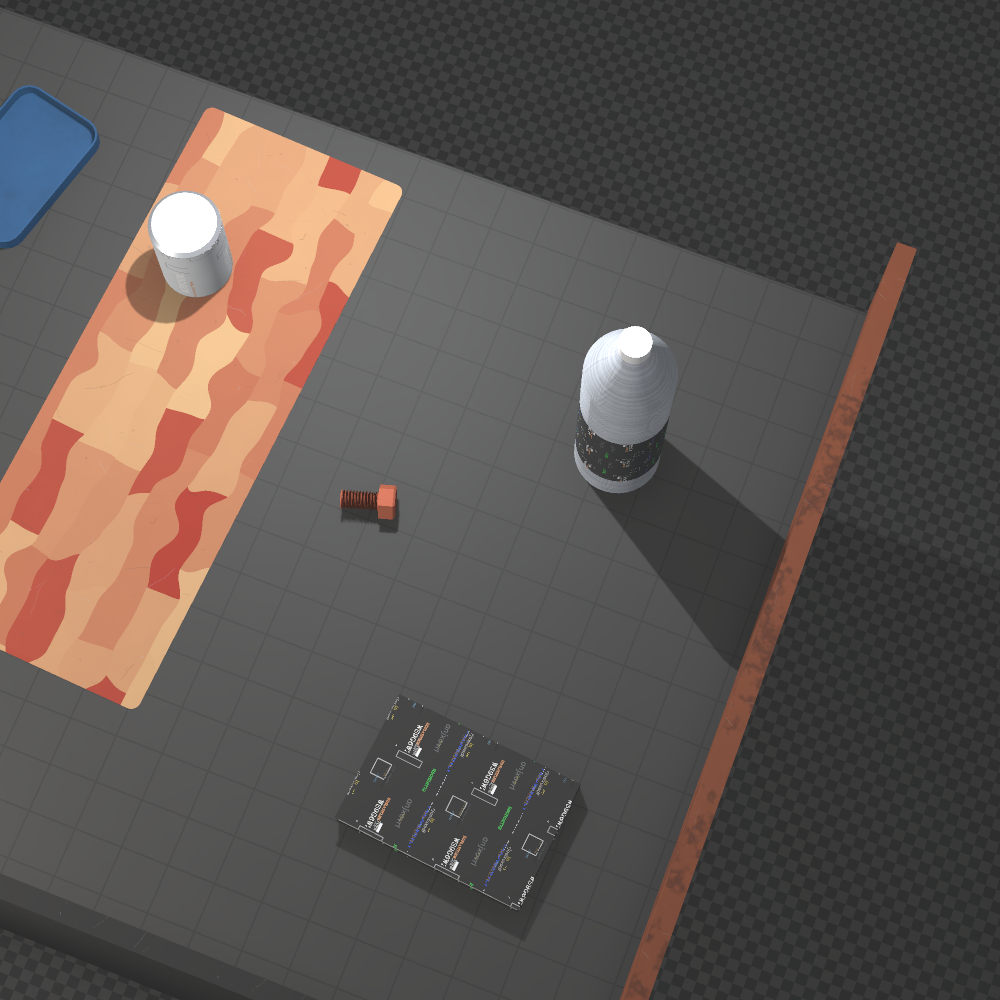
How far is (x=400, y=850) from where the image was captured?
2.12 metres

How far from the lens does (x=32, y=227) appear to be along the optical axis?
2332 millimetres

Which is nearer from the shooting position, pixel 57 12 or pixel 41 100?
pixel 41 100

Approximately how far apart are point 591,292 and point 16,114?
646 mm

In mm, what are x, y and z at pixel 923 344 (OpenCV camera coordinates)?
(615, -226, 3214)

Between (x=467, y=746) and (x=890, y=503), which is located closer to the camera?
(x=467, y=746)

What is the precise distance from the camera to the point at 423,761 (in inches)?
84.48

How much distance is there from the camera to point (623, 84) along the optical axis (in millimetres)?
3336

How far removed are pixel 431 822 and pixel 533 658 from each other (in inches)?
7.68

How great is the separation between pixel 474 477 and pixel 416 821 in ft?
1.18

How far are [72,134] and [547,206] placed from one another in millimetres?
513

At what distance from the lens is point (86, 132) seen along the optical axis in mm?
2364

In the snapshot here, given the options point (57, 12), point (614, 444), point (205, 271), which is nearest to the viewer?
point (614, 444)

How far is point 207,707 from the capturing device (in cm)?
218.4

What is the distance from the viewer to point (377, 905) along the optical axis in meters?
2.13

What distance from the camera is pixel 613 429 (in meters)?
2.07

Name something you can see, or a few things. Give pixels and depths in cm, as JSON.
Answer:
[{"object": "bolt", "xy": [372, 501], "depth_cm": 222.4}, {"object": "can", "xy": [190, 243], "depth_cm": 221.0}]

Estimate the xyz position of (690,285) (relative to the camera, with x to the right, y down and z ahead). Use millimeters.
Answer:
(199, -224, 2317)
